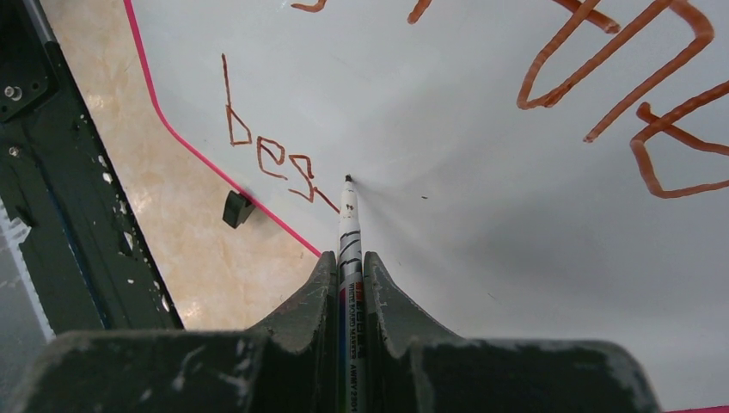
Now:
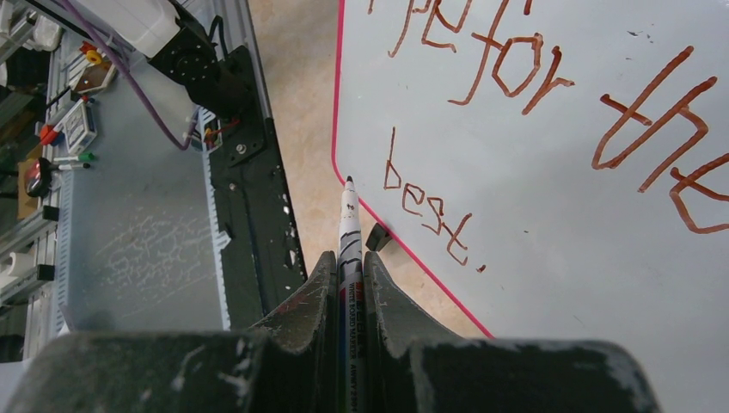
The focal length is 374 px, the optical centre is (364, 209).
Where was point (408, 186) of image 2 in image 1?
[262, 140]
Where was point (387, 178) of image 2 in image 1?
[232, 130]
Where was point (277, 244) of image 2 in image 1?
[103, 226]
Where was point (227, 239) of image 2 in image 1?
[25, 228]
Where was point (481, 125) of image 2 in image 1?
[349, 42]
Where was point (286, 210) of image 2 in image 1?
[107, 178]
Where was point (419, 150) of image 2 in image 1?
[265, 85]
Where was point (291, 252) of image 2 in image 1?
[126, 234]
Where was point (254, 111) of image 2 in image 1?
[22, 32]
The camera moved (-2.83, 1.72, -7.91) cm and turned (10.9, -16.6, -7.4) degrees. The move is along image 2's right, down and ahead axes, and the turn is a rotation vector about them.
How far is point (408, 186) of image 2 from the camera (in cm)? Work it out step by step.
Same point in image 1: (262, 140)
Lens distortion: small
With the camera's turn undone = (262, 140) rotated by (-10.9, 16.6, 7.4) degrees = (378, 208)
Parallax in x = 378 - 408 = -30 px
Pixels from centre = 378 - 364 = 14 px
Depth = (focal length × move right - pixels from centre × move ahead) / parallax = (374 × (-2.83) - 14 × (-7.91)) / (-30) = (-1058.42 - (-110.74)) / (-30) = -947.68 / (-30) = 31.6 cm
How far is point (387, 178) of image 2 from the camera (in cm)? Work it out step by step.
Same point in image 1: (232, 130)
Lens distortion: small
With the camera's turn undone = (232, 130) rotated by (-10.9, 16.6, 7.4) degrees = (353, 196)
Parallax in x = 353 - 387 = -34 px
Pixels from centre = 353 - 364 = -11 px
Depth = (focal length × move right - pixels from centre × move ahead) / parallax = (374 × (-2.83) - (-11) × (-7.91)) / (-34) = (-1058.42 - 87.01) / (-34) = -1145.43 / (-34) = 33.7 cm
